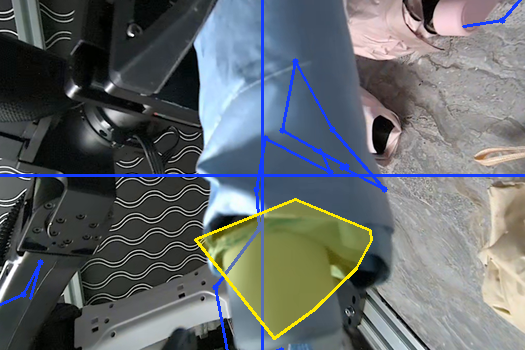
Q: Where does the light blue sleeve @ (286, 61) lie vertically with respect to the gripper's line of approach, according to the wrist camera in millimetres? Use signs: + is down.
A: -62
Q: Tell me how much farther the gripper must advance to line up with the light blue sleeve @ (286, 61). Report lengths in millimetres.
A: 47
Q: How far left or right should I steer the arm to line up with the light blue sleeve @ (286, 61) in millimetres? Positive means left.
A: -5
